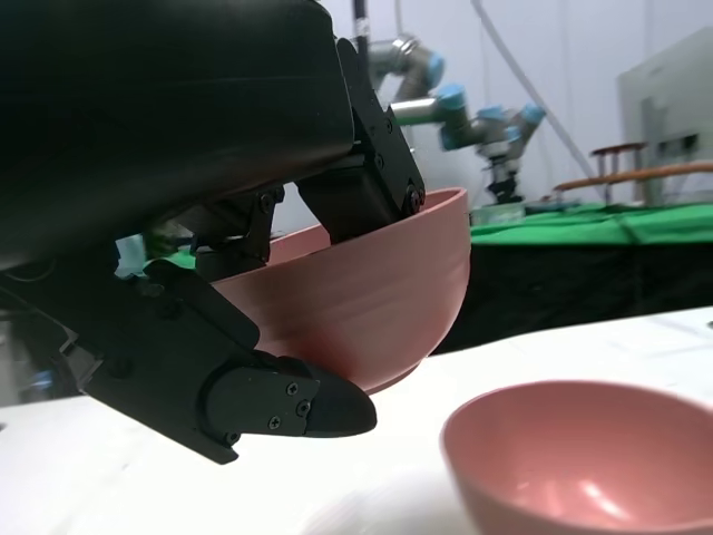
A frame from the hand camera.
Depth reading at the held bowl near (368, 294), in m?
approx. 0.13m
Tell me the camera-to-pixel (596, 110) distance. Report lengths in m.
approx. 2.20m
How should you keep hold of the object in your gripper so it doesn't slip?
Keep a steady, moderate grip on its rim and wall, and avoid sudden movements.
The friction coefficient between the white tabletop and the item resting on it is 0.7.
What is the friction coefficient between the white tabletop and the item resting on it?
The friction coefficient is 0.7.
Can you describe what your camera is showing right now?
My black gripper is holding a tilted pink bowl above a white table with another pink bowl on it, while a robot arm with light blue joint covers and a green-topped surface are visible in the background.
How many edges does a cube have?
Twelve edges
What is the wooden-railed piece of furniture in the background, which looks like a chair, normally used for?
A chair is normally used for sitting on.
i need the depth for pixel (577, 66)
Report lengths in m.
approx. 2.18m
